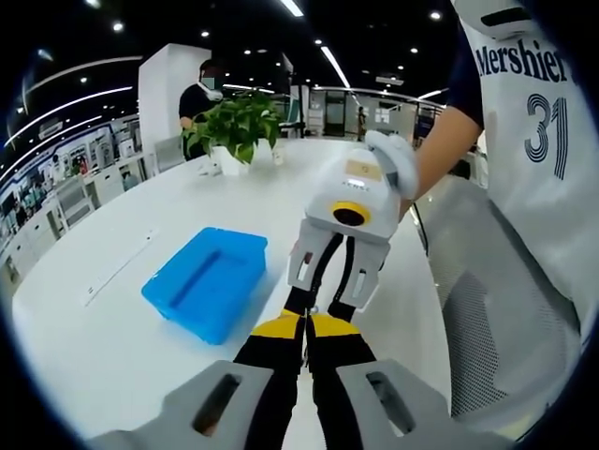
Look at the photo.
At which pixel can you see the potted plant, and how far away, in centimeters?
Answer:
(235, 127), 57.4 cm
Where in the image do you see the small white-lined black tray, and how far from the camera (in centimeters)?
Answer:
I can't spot any small white-lined black tray.
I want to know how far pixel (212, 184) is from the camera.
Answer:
66.3 cm
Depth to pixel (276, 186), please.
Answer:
63.1 cm
